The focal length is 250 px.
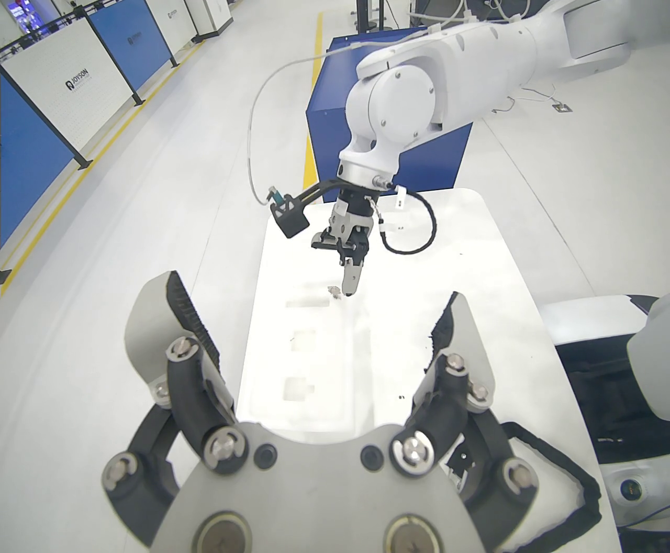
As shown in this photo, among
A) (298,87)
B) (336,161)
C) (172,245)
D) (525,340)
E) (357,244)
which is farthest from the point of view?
(298,87)

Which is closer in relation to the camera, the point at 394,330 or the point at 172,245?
the point at 394,330

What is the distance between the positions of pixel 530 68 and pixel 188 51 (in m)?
6.518

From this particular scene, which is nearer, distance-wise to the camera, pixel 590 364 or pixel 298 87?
pixel 590 364

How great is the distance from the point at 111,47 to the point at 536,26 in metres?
4.829

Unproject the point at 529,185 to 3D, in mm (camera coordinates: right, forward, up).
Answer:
(1284, 1473, 589)

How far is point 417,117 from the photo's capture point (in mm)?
274

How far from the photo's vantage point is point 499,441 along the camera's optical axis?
7.1cm

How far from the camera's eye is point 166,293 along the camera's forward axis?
9.6 centimetres

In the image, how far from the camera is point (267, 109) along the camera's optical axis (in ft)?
8.335

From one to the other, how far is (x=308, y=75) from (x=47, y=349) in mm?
3488

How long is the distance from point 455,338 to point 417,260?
533 mm

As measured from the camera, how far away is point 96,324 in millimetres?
1445

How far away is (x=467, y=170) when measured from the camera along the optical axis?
5.328 feet

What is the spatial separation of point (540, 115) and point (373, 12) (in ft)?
9.506

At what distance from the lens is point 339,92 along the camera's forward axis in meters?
0.667

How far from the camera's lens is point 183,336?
91 millimetres

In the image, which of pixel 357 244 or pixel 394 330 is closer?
pixel 357 244

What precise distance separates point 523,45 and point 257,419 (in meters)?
0.647

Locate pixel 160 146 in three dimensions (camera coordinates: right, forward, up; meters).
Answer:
(-1.669, 2.518, 1.393)

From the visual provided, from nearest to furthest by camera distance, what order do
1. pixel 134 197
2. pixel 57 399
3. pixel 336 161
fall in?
pixel 336 161, pixel 57 399, pixel 134 197

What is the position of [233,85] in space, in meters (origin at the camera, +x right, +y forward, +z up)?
(-1.099, 3.047, 2.462)

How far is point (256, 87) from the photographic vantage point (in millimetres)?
2895
